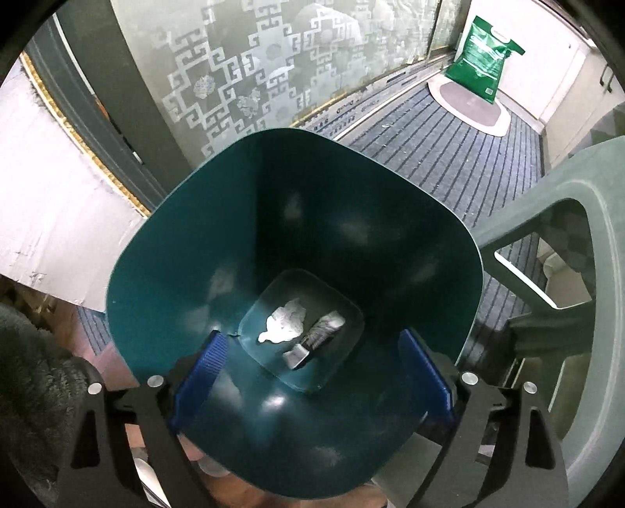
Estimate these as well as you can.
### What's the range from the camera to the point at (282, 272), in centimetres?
41.5 centimetres, roughly.

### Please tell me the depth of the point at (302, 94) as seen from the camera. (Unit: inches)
Roughly 13.2 inches from the viewpoint.

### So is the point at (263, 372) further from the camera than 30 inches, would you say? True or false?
false

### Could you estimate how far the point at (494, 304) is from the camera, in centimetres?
Somewhere near 40.5 centimetres.

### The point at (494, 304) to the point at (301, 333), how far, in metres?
0.416 metres

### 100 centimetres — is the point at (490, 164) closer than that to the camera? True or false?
true

